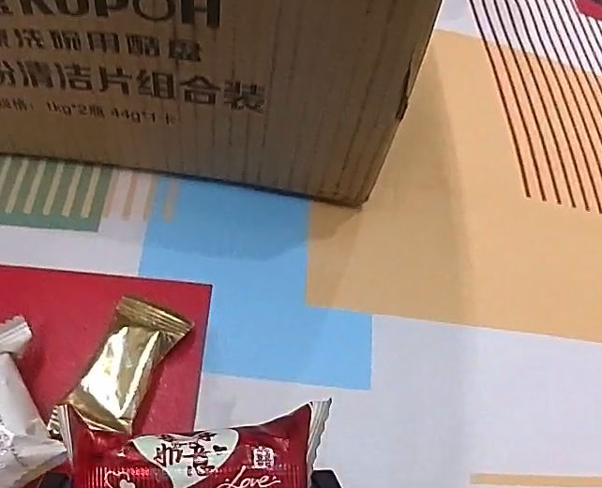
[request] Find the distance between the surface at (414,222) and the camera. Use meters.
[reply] 0.24
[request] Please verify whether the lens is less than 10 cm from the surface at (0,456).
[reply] no
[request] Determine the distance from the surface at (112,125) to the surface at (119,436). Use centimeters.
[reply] 14
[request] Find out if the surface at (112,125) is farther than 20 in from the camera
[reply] no
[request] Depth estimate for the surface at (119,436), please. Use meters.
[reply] 0.10
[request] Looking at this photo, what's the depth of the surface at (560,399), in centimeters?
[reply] 21
